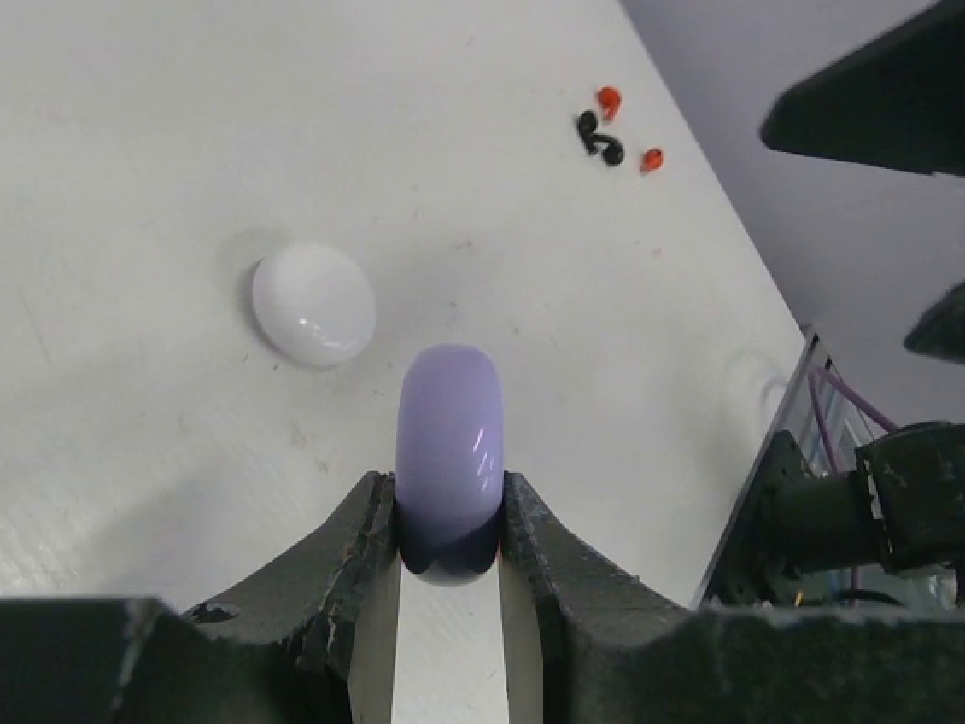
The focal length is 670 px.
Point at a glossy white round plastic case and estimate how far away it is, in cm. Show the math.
Location: (315, 304)
Edges: (313, 243), (313, 366)
Size in pixels = 366 - 243 = 123 px
Real size ≈ 4.7 cm
Distance = focal length × real size / size in pixels = 670 × 4.7 / 123 = 25.6 cm
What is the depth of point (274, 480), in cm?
23.1
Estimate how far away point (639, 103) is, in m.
0.563
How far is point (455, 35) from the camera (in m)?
0.404
